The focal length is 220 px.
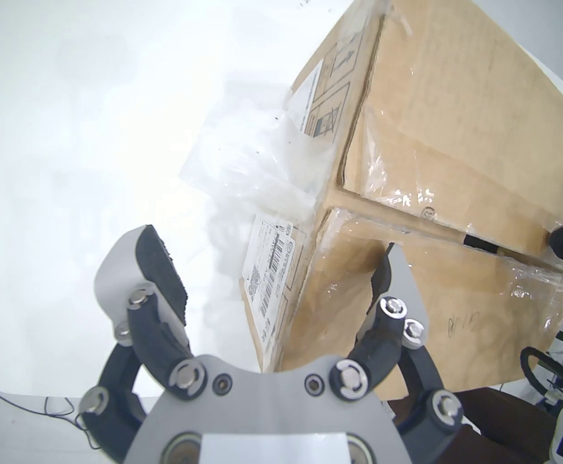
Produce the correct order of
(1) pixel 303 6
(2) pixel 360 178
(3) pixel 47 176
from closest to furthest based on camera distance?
(2) pixel 360 178 → (3) pixel 47 176 → (1) pixel 303 6

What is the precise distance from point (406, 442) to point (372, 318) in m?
0.037

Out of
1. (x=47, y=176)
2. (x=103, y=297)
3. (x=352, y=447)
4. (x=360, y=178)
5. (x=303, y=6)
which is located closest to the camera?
(x=352, y=447)

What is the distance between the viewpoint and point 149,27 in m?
0.187

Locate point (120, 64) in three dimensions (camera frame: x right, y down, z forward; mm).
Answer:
(-154, -161, 187)

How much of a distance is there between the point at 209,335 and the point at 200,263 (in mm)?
97

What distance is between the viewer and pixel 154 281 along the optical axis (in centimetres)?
8.8

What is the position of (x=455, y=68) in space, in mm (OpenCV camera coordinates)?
(90, -84, 106)

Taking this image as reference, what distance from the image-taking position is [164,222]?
0.747 ft

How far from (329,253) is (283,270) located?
1.54 inches

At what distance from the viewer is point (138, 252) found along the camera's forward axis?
8.7 cm

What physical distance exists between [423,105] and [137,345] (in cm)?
15.7

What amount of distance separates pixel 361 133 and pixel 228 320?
25.5 cm

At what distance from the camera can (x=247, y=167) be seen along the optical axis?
0.241 meters

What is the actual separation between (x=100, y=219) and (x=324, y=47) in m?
0.254

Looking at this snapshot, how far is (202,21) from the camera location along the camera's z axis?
199mm

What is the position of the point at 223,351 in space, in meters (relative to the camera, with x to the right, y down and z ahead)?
(-0.076, 0.158, 0.278)

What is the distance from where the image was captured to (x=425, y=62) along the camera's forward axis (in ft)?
0.327

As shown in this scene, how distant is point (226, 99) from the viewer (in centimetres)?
22.1

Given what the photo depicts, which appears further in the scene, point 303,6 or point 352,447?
point 303,6

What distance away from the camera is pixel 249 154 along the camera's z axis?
0.239 meters

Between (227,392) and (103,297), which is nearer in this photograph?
(227,392)

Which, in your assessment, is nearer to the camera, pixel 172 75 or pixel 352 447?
pixel 352 447
